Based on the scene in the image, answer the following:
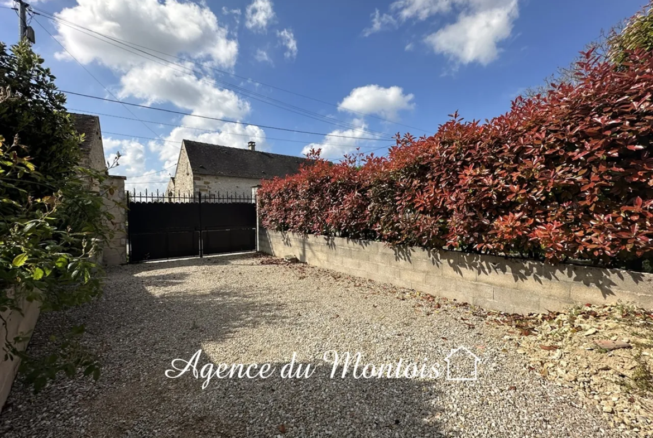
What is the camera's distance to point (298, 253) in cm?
716

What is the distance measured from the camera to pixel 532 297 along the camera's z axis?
3197mm

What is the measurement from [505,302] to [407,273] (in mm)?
1398

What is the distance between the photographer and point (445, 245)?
4.00 m

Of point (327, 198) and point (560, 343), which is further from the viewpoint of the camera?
point (327, 198)

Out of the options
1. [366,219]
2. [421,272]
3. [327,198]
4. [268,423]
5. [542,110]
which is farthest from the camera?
[327,198]

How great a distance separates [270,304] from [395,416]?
2566mm

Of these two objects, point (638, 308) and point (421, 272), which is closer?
point (638, 308)

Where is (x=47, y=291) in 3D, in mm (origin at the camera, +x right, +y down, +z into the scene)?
(-1576, 410, 1660)

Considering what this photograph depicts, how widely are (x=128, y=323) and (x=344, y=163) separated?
415cm

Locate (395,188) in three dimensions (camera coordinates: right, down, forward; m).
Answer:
(1.06, -0.47, 4.50)

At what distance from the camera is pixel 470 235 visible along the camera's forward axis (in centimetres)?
355

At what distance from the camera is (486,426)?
67.3 inches

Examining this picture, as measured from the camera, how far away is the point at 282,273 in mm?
6055

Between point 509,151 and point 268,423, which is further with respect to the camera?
point 509,151

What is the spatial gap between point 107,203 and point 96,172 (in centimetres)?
518

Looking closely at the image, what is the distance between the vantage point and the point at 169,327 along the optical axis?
3.23m

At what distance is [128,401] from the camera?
6.46 ft

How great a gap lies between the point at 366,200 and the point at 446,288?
197 cm

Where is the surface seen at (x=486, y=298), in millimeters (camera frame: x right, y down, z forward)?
(1966, 971, 3598)

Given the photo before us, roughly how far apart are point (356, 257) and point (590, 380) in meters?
3.70

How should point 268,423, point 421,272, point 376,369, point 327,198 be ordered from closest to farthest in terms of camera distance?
point 268,423
point 376,369
point 421,272
point 327,198

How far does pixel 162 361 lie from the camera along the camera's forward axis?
8.21ft
